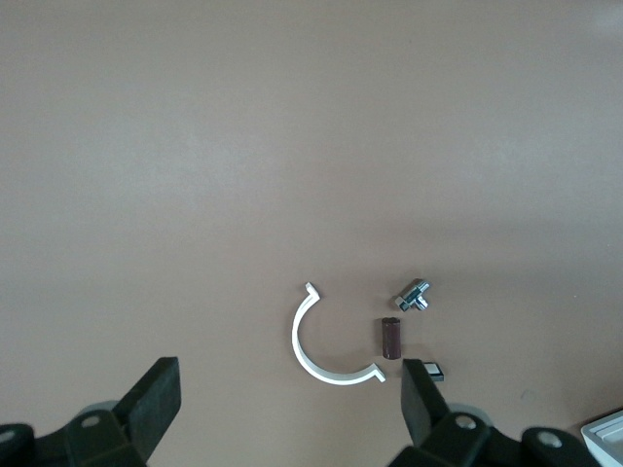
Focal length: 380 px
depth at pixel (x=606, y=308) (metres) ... 0.617
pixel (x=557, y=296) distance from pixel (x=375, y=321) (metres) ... 0.302
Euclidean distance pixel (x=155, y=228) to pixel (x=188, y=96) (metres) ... 0.211
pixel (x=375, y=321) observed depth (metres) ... 0.617
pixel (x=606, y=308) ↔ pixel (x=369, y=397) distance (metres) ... 0.419
